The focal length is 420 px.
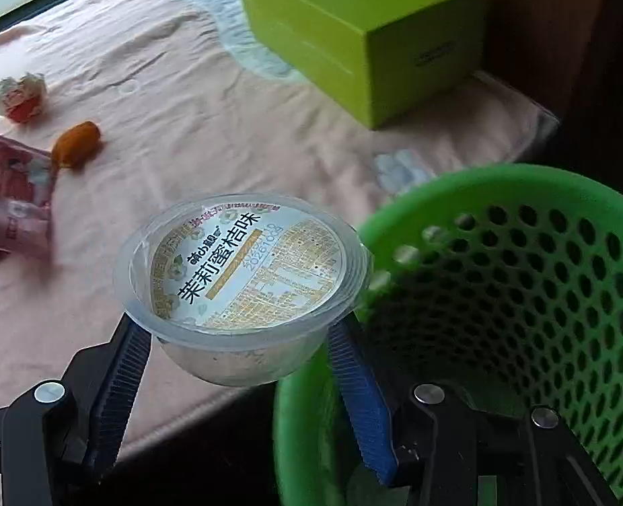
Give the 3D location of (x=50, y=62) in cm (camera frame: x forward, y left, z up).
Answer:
(41.1, 32.7, 24.0)

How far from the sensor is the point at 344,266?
0.111m

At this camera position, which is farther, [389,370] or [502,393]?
[502,393]

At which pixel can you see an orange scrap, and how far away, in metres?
(78,142), 0.294 metres

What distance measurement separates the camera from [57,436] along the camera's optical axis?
0.060 meters

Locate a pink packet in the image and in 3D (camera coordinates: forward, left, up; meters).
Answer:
(11, 203), at (0.245, 0.219, 0.032)

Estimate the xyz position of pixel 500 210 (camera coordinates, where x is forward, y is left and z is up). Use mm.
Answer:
(239, -118, 23)

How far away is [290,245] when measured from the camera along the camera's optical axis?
11.6 centimetres

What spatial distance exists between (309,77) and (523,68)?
20.1cm

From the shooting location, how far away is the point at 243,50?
1.263ft

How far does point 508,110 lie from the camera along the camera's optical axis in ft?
1.018

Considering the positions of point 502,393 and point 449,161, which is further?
point 502,393

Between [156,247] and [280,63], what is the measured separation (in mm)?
308

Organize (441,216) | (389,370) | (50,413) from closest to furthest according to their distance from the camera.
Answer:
(50,413), (389,370), (441,216)

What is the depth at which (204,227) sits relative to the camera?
12.2 cm

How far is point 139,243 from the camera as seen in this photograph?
119 millimetres

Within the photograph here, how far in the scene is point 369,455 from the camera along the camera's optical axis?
0.256ft

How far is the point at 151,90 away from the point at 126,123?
0.051m

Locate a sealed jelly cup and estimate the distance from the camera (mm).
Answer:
[243,284], 113 mm

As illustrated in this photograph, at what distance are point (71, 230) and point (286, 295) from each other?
22.9 centimetres
